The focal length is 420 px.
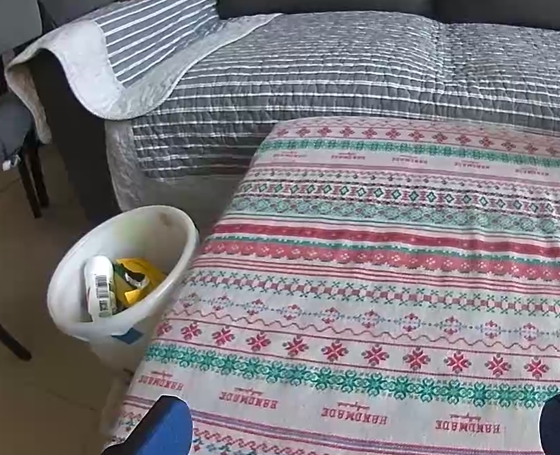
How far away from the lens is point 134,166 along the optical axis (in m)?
0.728

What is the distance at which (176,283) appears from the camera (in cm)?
38.5

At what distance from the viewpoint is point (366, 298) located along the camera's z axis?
314 millimetres

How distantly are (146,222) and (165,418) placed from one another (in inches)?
17.11

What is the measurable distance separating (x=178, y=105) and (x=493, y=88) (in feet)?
1.549

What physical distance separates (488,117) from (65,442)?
0.827 m

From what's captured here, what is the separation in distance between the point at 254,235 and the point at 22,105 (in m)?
0.651

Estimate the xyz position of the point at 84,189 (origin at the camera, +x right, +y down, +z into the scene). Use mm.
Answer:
(-439, -93, 875)

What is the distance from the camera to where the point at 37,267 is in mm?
1001

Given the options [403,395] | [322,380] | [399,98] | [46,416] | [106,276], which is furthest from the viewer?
[46,416]

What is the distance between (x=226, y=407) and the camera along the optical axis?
0.852ft

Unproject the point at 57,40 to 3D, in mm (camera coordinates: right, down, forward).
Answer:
(-392, -321, 603)

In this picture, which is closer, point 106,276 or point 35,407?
point 106,276

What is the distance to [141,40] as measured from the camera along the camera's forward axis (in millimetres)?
774

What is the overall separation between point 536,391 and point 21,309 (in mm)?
1044

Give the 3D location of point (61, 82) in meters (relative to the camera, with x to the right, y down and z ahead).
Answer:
(-0.423, -0.278, 0.695)

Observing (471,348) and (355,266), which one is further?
(355,266)

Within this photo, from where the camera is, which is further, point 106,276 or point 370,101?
point 370,101

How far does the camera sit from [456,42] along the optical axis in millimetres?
725

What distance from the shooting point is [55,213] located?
47.36 inches

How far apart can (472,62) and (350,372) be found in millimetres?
564

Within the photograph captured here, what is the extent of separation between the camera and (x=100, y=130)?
73.8cm

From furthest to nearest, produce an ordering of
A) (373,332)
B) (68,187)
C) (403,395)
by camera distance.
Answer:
(68,187) → (373,332) → (403,395)
